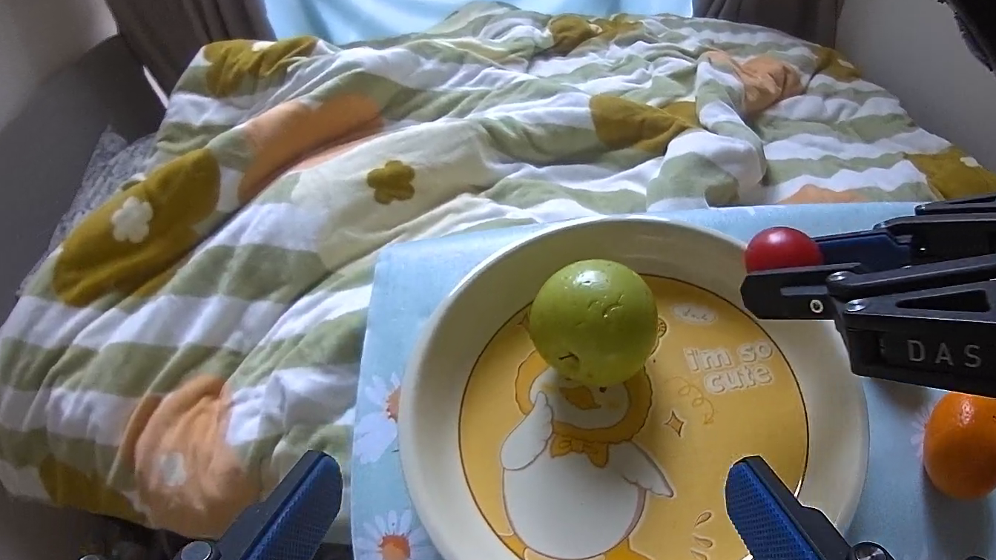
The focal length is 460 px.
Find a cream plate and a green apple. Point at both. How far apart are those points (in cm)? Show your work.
Cream plate: pixel (578, 506), depth ≈ 17.8 cm
Green apple: pixel (595, 315), depth ≈ 17.5 cm
Gap across the image ≈ 7.9 cm
Depth gap = 17.8 − 17.5 = 0.3 cm
Total distance = √(gap across the image² + depth gap²) = √(7.9² + 0.3²) = 7.9 cm
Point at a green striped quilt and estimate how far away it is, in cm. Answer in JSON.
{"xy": [182, 348], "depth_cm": 45.9}
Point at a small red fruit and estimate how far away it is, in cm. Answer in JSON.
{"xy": [780, 248], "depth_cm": 15.9}
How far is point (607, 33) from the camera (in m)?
0.877
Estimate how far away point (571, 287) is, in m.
0.181
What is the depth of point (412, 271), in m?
0.271
